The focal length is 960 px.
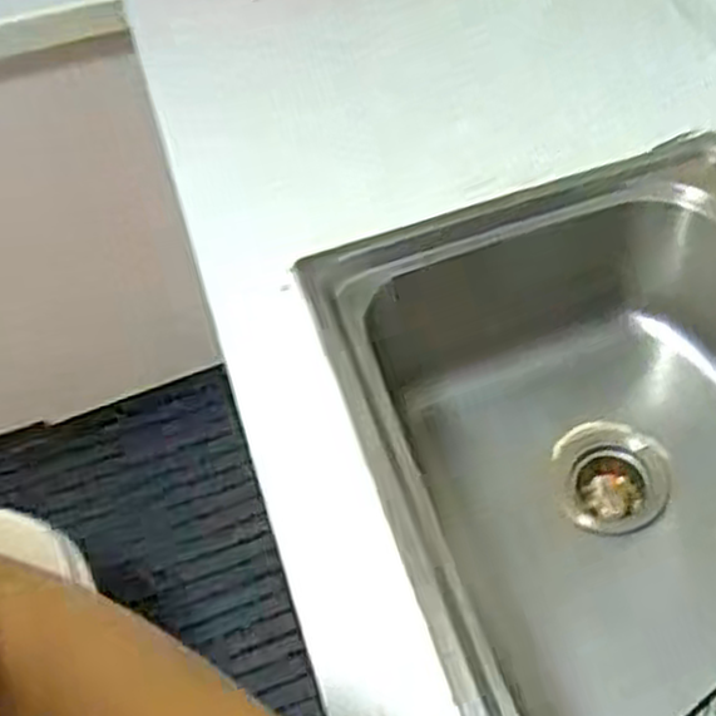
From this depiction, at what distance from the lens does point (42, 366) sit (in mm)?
1457

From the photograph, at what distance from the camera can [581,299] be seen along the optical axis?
90.7cm

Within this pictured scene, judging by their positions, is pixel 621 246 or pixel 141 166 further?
pixel 141 166

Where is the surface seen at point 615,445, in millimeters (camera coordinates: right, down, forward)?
(246, 84, 889)

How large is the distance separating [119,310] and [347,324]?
647 mm

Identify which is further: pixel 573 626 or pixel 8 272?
pixel 8 272

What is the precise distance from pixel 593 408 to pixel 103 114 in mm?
698

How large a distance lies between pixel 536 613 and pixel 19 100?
0.83 meters

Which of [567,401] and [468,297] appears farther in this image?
[567,401]

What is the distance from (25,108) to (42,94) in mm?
26

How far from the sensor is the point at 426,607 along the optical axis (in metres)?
0.83

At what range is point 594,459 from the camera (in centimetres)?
91.8

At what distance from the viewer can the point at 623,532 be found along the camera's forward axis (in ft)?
2.77

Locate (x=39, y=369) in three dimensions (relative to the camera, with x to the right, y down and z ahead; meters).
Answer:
(-0.437, 0.013, 1.460)

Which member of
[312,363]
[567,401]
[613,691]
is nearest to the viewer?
[613,691]

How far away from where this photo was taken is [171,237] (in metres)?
1.38

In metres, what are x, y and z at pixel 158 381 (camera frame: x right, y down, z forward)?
(-0.295, 0.034, 1.555)

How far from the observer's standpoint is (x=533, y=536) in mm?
853

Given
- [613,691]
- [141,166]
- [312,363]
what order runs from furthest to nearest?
[141,166] > [312,363] > [613,691]

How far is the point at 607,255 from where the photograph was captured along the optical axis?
34.61 inches

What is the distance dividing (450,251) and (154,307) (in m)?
0.65

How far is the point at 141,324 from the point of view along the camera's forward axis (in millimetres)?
1415

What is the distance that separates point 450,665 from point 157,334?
782mm
